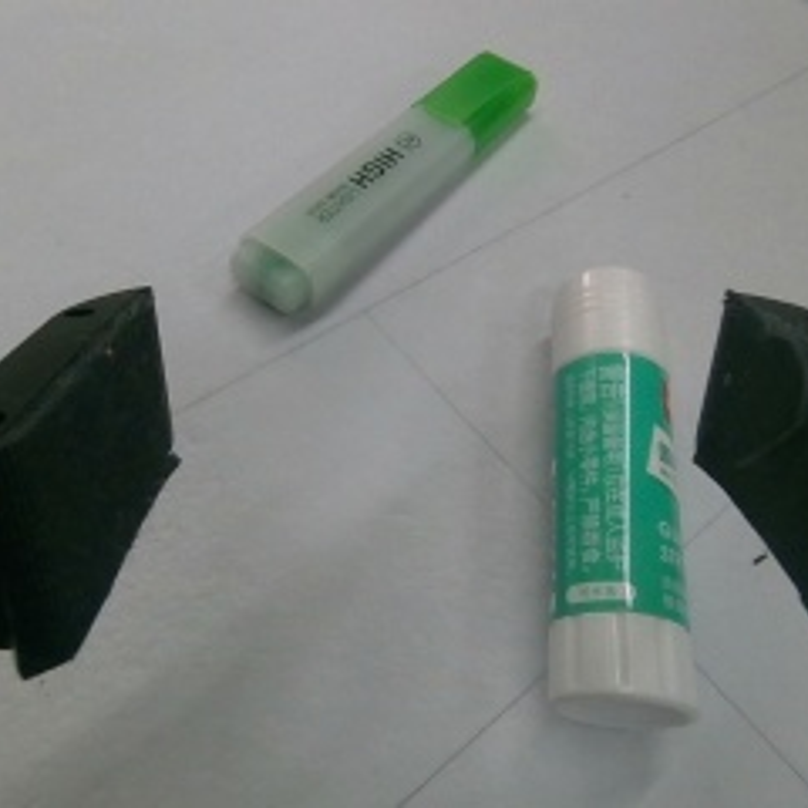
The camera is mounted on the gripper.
Query: Could you tell me whether the highlighter at [388, 183] would fit into a gap 6 cm wide? Answer yes or no.
Result: Yes
Query: Now determine: the glue stick at [621, 489] or the highlighter at [388, 183], which is farther from the camera? Reply in plain English.
Result: Farther: the highlighter
